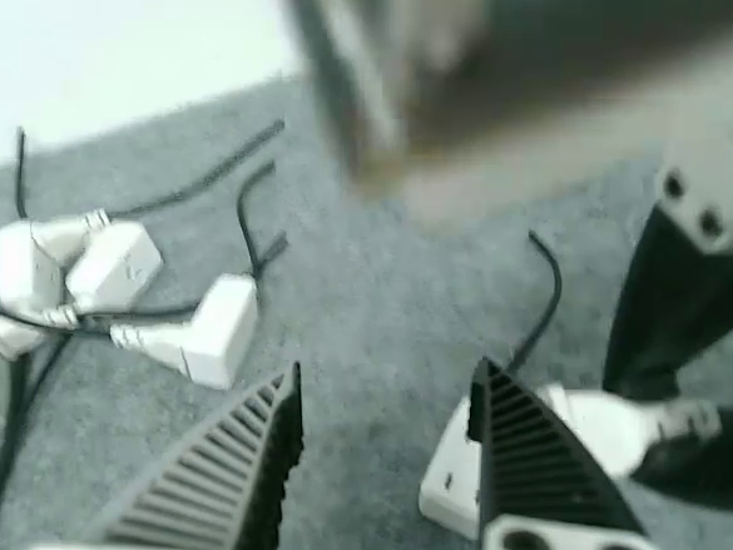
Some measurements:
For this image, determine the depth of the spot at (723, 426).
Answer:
Roughly 11.8 cm.
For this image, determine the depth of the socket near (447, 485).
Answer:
Roughly 21.5 cm.
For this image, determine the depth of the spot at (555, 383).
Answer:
Roughly 26.7 cm.
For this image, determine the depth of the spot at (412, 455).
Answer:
Roughly 24.5 cm.
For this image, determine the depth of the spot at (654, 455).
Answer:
Roughly 13.3 cm.
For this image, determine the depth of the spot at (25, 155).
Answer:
Roughly 41.7 cm.
